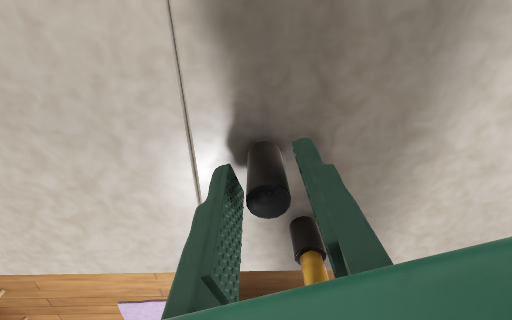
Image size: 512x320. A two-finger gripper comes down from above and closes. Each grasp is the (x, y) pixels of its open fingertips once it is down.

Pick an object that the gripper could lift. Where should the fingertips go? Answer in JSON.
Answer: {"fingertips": [[227, 171], [303, 164]]}

